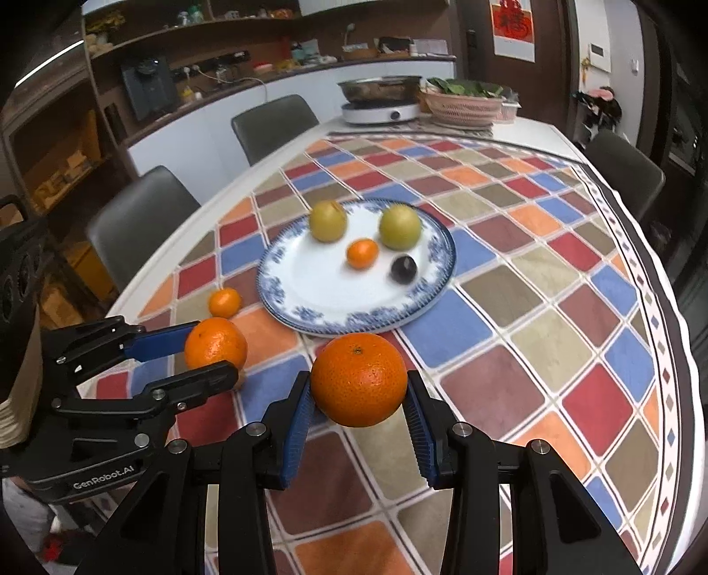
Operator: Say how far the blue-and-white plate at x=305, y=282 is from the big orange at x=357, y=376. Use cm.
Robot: Around 19.8 centimetres, point to point.
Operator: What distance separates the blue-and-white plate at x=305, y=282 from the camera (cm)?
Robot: Close to 28.5 centimetres.
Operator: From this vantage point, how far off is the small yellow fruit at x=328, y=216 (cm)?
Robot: Around 29.8 centimetres.
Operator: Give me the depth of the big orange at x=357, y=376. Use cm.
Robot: Its depth is about 10.1 centimetres.
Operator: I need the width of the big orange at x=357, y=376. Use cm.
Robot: Around 3.9 centimetres across.
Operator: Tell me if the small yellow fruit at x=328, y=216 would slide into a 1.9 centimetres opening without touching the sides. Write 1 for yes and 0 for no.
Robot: 0
